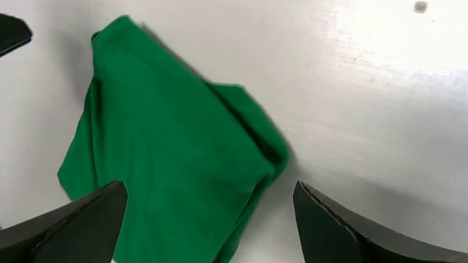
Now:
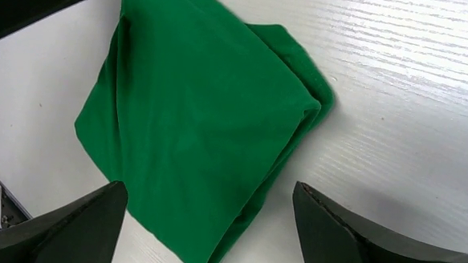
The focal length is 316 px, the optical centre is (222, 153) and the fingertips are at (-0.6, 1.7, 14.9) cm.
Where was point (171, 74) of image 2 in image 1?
[140, 135]
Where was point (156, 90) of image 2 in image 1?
[128, 148]
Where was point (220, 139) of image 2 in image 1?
[188, 198]
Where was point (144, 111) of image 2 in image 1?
[119, 168]
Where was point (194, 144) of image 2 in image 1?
[165, 202]
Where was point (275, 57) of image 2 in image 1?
[233, 121]
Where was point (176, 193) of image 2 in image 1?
[152, 246]
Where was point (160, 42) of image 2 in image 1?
[128, 106]
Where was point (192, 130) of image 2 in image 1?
[162, 188]
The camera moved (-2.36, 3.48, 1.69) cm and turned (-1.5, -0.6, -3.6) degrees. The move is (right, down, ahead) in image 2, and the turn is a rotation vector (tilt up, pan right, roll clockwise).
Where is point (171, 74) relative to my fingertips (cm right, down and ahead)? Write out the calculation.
Same point in image 1: (140, 135)
Lens distortion: small
Without the rotation = (140, 135) rotated by (1.5, 0.6, 3.6) degrees = (145, 122)
Shift in y = 122 - 74 = 48 px
Pixels from centre = 122 - 153 = -31 px
Depth = (focal length * move down - pixels from centre * move ahead) / shift = (316 * 3.48 - (-31) * 1.69) / 48 = (1099.68 - (-52.39)) / 48 = 1152.07 / 48 = 24.0 cm
Right of the camera = (x - centre x) * depth / focal length = (171 - 222) * 24.0 / 316 = -3.9 cm
Down from the camera = (y - centre y) * depth / focal length = (74 - 153) * 24.0 / 316 = -6.0 cm
From the fingertips = (right, down, depth) - fingertips = (-3.9, -6.0, 24.0) - (-0.6, 1.7, 14.9) = (-3.3, -7.7, 9.1) cm
If I closed now, would that point be between the fingertips? no
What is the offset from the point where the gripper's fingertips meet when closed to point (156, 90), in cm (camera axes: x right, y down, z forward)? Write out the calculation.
Same point in image 1: (128, 148)
Lens distortion: small
Without the rotation = (128, 148) rotated by (1.5, 0.6, 3.6) degrees = (132, 134)
Shift in y = 134 - 90 = 44 px
Pixels from centre = 134 - 153 = -19 px
Depth = (focal length * move down - pixels from centre * move ahead) / shift = (316 * 3.48 - (-19) * 1.69) / 44 = (1099.68 - (-32.11)) / 44 = 1131.79 / 44 = 25.7 cm
Right of the camera = (x - centre x) * depth / focal length = (156 - 222) * 25.7 / 316 = -5.4 cm
Down from the camera = (y - centre y) * depth / focal length = (90 - 153) * 25.7 / 316 = -5.1 cm
From the fingertips = (right, down, depth) - fingertips = (-5.4, -5.1, 25.7) - (-0.6, 1.7, 14.9) = (-4.8, -6.8, 10.8) cm
If I closed now, would that point be between the fingertips? no
